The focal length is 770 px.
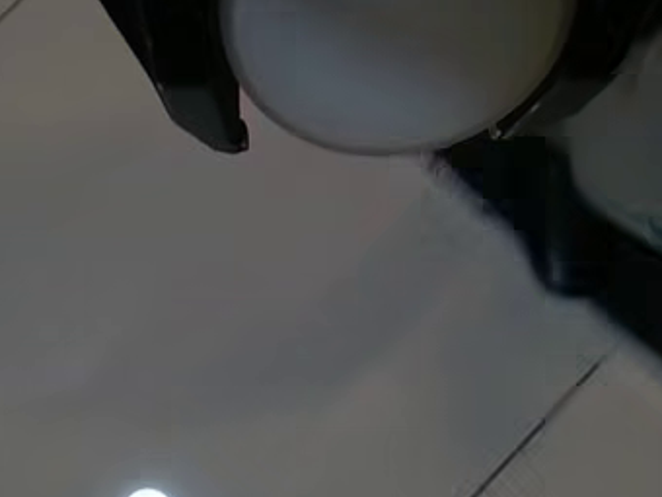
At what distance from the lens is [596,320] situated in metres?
0.567

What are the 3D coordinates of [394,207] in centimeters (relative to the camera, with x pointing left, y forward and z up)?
(-4.6, 58.3, 3.1)

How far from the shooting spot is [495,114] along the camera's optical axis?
86 millimetres

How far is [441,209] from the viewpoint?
1.906ft

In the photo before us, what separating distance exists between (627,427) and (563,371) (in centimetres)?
5.8

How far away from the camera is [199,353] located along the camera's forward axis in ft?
1.925

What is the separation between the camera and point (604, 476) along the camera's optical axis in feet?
1.814

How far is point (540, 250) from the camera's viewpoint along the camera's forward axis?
1.839ft

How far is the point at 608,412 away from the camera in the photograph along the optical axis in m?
0.559

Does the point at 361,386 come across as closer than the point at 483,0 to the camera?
No

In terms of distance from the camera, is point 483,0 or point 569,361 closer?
point 483,0

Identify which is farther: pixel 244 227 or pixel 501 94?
pixel 244 227

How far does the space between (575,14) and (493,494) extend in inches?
20.76

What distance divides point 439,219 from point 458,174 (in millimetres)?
37

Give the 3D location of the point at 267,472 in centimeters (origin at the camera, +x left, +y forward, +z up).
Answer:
(4.7, 57.6, -16.5)

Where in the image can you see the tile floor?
[63,406]

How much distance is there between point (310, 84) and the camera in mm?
82
